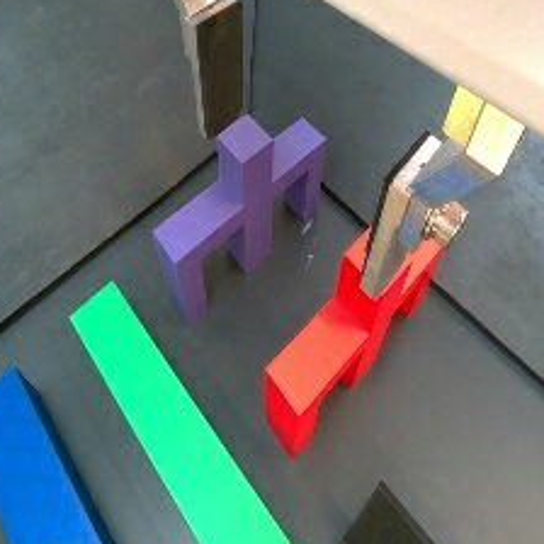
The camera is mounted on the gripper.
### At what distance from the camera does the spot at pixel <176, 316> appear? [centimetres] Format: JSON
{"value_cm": 33}

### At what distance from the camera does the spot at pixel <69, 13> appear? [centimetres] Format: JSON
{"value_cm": 32}

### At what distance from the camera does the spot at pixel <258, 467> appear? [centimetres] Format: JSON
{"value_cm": 27}

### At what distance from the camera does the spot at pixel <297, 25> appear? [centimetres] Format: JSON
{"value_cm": 40}

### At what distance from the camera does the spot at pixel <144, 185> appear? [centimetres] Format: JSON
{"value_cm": 37}

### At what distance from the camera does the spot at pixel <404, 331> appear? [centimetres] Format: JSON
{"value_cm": 32}

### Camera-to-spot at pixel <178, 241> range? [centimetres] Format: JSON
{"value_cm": 28}

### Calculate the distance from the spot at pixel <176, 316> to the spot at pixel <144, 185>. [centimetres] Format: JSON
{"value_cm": 11}

